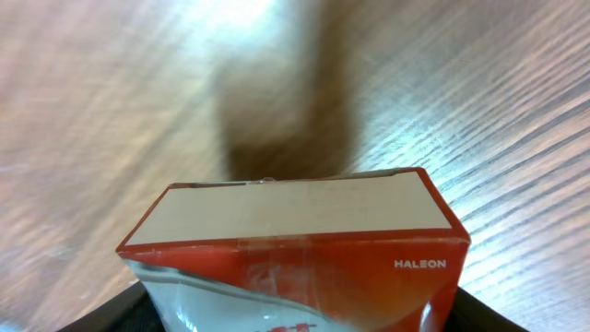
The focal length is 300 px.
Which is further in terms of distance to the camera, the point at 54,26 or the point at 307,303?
the point at 54,26

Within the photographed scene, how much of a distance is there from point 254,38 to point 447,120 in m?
0.079

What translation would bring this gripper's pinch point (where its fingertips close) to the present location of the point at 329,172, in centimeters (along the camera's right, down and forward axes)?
(1.6, -3.1, 3.5)

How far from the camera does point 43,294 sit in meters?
0.187

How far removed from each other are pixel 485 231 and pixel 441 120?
6.5 centimetres

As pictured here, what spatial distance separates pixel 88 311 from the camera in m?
0.193

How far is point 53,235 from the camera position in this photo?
0.159m

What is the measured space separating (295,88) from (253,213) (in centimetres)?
6.0

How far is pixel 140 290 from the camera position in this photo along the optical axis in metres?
0.069

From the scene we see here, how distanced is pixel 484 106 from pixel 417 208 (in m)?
0.074

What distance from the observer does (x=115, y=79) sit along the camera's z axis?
4.49 inches

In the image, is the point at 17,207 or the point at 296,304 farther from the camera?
the point at 17,207

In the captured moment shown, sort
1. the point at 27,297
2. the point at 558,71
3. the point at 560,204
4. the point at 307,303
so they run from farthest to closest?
the point at 27,297 → the point at 560,204 → the point at 558,71 → the point at 307,303

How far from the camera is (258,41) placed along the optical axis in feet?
0.343

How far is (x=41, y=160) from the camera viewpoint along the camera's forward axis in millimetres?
135

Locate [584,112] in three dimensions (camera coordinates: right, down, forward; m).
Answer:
(0.109, -0.019, 0.111)

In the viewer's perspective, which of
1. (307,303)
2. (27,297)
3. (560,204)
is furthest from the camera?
(27,297)

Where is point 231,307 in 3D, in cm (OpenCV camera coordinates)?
(-1.3, 3.1, 6.4)

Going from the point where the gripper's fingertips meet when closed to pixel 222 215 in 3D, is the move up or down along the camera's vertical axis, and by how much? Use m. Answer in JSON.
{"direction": "up", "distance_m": 0.023}

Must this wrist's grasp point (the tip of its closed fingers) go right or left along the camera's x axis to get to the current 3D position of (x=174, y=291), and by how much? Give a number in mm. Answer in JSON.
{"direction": "left", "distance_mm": 25}

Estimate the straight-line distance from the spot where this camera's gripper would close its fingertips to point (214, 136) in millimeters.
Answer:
64

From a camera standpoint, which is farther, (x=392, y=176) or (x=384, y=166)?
(x=384, y=166)

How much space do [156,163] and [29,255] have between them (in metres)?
0.110

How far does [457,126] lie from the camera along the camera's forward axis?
0.116m

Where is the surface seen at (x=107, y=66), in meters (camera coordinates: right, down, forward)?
(-0.070, -0.037, 0.112)

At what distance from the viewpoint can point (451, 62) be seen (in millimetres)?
104
